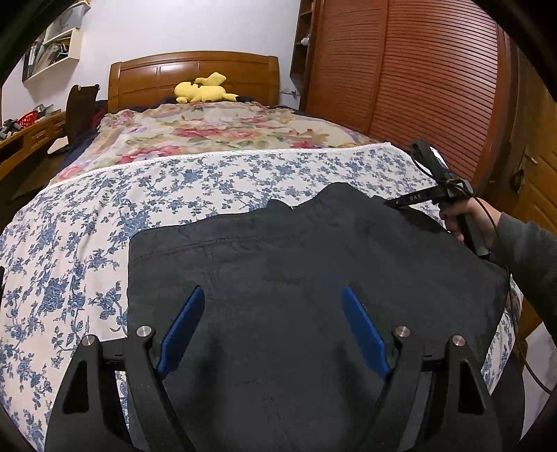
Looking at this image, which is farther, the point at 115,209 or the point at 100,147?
the point at 100,147

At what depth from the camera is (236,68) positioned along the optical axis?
4.345 ft

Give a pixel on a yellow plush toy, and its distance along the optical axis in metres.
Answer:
(204, 91), 1.203 metres

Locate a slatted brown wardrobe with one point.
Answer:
(411,70)

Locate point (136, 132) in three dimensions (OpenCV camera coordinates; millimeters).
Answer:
(-641, -477, 773)

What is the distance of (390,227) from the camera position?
0.293 meters

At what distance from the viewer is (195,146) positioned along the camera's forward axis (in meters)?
0.602

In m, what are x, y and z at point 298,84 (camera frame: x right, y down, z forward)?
(0.228, -1.358, 1.591)

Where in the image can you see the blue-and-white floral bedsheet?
[87,250]

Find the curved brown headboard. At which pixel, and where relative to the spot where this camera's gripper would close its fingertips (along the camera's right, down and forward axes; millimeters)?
(195, 75), offset (-591, -1241, 1087)

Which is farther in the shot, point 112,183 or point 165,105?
point 165,105

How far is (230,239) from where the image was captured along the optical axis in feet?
0.837

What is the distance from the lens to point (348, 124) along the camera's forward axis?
1.125 m

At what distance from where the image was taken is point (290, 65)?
5.013 feet

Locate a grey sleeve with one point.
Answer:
(529, 250)

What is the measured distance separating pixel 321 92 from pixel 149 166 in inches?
52.21

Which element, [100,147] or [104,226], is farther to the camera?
[100,147]

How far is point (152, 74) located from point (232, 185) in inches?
59.70

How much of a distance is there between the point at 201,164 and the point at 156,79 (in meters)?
1.346

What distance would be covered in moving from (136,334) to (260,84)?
1918mm

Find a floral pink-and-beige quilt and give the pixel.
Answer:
(216, 129)

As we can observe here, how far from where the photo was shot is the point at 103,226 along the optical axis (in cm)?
27.0

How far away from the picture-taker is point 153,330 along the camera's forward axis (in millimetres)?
68
